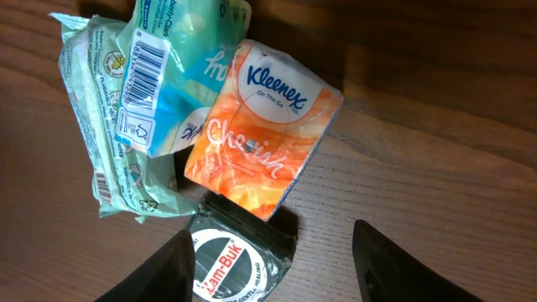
If the arm on the image's right takes whichever of the two is further right, which does it take, the orange Kleenex pack or the green packet at pixel (x=135, y=181)?
The orange Kleenex pack
If a cursor that belongs on the orange Kleenex pack sat on the green packet at pixel (x=135, y=181) instead, which way would it be off, right or left?
Left
